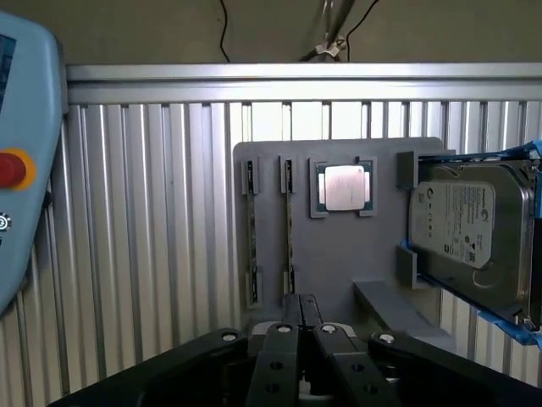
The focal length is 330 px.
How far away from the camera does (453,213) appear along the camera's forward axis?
0.252 metres

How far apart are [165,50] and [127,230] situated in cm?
98.9

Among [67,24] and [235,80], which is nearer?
[235,80]

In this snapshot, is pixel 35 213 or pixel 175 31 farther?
pixel 175 31

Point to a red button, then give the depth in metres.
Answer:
(13, 170), 0.272 metres

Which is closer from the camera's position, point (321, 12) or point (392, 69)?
point (392, 69)

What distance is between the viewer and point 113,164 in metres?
0.331

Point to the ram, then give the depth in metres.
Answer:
(288, 230), 0.327 metres

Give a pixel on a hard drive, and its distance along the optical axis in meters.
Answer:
(474, 230), 0.228 meters

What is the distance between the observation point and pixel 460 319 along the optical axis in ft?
1.159

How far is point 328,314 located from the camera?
33.9 centimetres

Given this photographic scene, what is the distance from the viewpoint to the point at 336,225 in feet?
1.088

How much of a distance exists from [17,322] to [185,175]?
0.772ft

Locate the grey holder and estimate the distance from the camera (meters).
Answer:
(330,264), 0.335 meters

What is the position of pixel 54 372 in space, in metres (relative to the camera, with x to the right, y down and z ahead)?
(-0.228, 0.175, 0.348)

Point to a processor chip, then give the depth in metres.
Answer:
[343, 187], 0.315 metres

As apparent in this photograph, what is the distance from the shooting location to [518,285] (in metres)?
0.192

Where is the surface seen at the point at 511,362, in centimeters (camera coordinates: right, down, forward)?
(26.3, 16.9, 35.9)

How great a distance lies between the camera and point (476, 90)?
331mm

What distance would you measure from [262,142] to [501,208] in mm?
203

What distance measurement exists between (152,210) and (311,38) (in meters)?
1.012

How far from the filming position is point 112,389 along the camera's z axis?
0.250 feet
